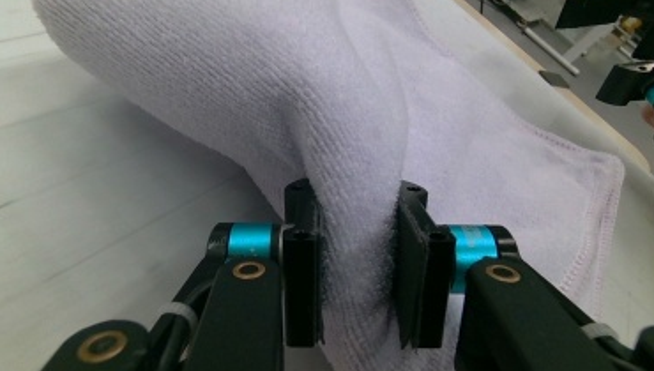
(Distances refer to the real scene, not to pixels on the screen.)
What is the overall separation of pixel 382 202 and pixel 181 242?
6.2 cm

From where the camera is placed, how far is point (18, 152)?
0.345 feet

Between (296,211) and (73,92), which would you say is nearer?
(296,211)

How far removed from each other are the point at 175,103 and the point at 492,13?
3189 mm

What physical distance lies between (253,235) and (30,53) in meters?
0.111

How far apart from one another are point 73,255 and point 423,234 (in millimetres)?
88

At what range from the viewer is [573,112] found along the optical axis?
0.346m

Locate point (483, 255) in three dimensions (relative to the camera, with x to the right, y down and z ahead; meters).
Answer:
(0.032, 0.014, 0.079)

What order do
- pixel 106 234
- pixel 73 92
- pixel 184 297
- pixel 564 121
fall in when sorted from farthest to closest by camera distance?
pixel 564 121
pixel 73 92
pixel 106 234
pixel 184 297

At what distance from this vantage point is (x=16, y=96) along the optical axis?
0.377 ft

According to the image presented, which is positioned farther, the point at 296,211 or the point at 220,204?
the point at 220,204

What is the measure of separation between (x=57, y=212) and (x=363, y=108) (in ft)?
0.282

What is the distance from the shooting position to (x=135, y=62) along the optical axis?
0.271 feet

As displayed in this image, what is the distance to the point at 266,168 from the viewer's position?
99mm

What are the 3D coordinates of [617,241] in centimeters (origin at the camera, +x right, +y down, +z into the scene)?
(17.9, 3.4, 23.9)

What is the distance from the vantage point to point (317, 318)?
0.079 m

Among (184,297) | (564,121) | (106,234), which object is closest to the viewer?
(184,297)

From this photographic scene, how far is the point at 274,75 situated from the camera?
8.5 cm

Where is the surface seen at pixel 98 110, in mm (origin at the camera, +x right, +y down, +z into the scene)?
(-76, -25, 125)

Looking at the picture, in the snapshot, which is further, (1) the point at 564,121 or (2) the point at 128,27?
(1) the point at 564,121

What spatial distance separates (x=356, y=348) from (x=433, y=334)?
17 millimetres

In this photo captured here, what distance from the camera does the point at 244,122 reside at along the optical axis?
8.9cm

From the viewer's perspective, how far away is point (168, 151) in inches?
5.07
